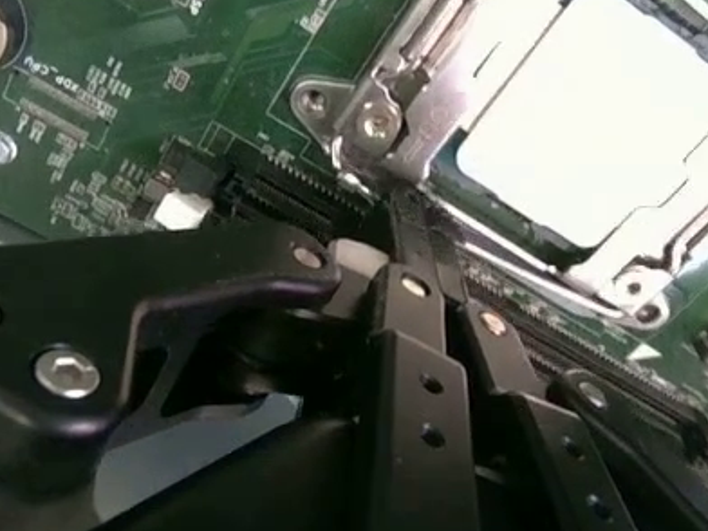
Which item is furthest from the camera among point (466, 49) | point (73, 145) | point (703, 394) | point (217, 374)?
point (703, 394)

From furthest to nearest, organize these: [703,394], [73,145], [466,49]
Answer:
[703,394] → [73,145] → [466,49]

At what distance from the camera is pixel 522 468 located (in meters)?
0.09

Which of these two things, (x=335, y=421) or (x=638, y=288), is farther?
(x=638, y=288)

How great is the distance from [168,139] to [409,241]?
5.7 centimetres

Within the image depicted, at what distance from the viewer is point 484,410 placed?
0.343ft

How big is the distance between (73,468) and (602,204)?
0.385ft

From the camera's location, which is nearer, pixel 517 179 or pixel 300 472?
pixel 300 472

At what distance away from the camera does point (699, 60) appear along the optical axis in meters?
0.13

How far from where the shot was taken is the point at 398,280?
0.387 feet

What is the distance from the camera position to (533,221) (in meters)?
0.16

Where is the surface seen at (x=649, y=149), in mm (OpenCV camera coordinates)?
(59, -23, 142)

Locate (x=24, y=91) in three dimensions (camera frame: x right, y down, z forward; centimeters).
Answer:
(-6.8, -3.6, 14.8)

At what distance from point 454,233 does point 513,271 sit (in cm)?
1.8

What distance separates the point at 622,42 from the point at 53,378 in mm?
112

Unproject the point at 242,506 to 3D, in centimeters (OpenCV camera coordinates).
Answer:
(-1.1, 2.4, 7.0)

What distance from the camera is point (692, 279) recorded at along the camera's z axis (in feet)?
0.55

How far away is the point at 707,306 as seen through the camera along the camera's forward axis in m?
0.17

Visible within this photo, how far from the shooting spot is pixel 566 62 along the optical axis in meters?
0.13

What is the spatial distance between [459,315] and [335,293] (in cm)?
2.4

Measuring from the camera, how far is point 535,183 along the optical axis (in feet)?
0.48

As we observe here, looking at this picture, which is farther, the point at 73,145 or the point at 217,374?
the point at 73,145
